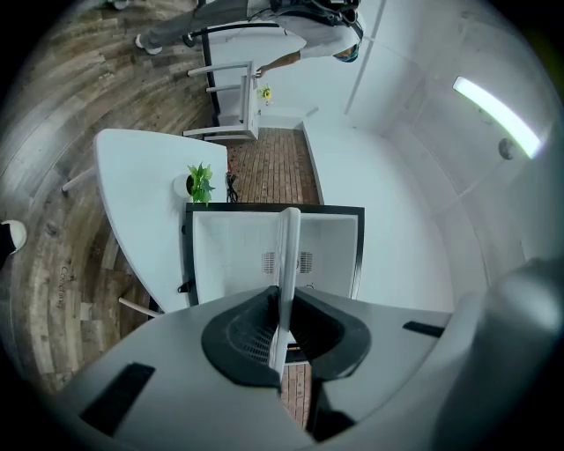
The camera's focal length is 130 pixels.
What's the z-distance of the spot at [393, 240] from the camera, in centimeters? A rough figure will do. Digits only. 100
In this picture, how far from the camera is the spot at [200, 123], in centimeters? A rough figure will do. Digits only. 125
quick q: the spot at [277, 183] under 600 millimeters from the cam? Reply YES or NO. NO
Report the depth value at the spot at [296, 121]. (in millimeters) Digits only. 1753
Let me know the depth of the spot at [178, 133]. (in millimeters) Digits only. 920
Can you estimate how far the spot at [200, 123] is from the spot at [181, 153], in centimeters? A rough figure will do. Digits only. 160
